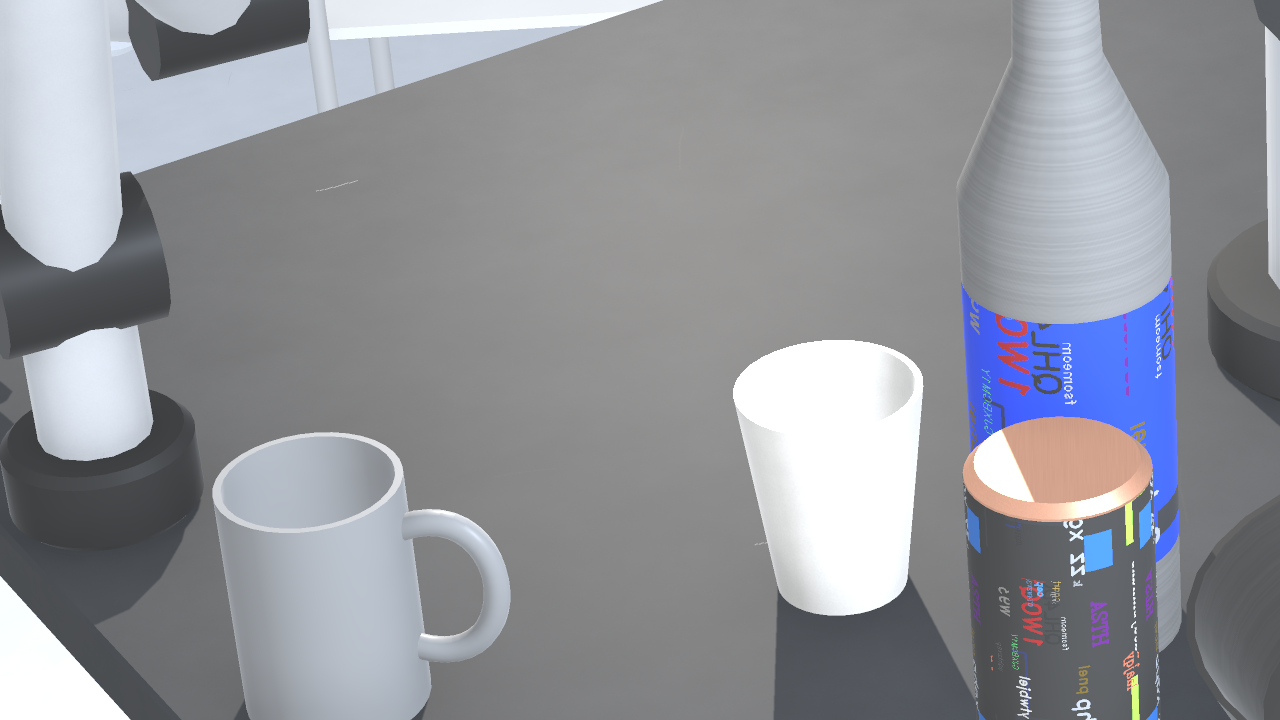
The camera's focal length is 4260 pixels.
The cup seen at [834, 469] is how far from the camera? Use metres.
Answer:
About 1.59 m
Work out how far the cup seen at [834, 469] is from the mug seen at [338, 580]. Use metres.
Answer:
About 0.19 m
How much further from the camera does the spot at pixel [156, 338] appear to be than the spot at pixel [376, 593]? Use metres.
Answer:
About 0.31 m
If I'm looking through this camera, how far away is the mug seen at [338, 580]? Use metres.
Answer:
About 1.55 m
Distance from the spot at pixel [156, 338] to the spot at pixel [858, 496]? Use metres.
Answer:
About 0.40 m
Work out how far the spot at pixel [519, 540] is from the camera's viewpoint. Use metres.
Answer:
About 1.70 m
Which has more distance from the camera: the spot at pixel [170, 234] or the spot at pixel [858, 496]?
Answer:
The spot at pixel [170, 234]
